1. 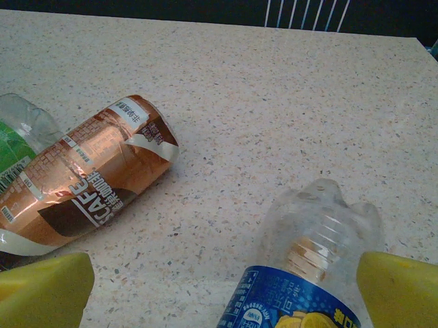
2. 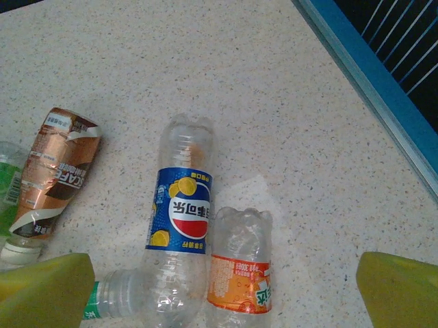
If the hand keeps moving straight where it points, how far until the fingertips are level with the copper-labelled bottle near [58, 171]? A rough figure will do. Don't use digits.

Seventeen centimetres.

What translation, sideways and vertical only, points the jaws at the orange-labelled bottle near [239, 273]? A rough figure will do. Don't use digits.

One centimetre right / eleven centimetres down.

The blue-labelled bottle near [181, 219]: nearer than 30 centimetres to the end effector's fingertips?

Yes.

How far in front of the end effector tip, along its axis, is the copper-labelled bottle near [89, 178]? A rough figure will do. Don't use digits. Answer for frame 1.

Seven centimetres.

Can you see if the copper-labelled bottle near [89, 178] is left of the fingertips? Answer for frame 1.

Yes.

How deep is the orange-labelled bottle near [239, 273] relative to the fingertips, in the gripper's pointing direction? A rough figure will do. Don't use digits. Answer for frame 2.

Nine centimetres.

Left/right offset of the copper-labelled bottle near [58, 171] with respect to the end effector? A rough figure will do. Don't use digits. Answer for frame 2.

Seventeen centimetres left.

